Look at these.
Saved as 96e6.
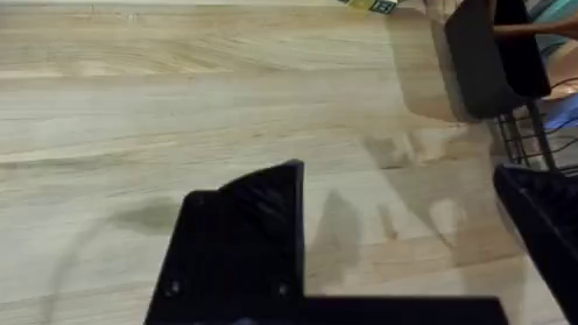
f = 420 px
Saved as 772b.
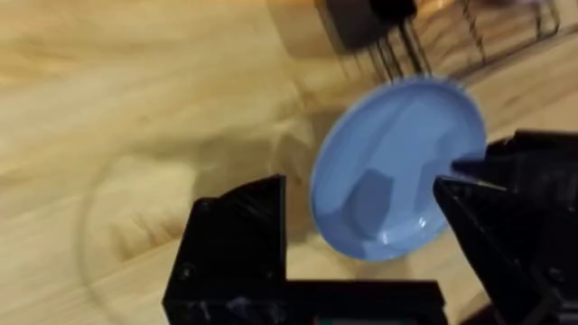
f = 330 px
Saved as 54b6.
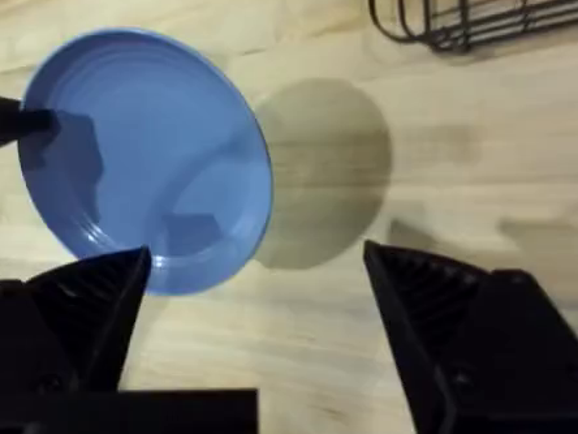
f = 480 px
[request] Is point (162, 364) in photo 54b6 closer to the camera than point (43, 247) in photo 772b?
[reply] no
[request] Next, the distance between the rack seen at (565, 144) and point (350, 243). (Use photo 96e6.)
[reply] 373 mm
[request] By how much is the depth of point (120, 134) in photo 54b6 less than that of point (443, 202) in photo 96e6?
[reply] 241 mm
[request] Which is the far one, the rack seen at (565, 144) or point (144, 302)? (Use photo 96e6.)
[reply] the rack seen at (565, 144)
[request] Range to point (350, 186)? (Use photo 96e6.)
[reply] 528 mm
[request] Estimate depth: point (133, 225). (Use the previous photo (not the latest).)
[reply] 392 mm
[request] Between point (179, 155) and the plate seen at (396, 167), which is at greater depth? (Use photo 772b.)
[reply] point (179, 155)
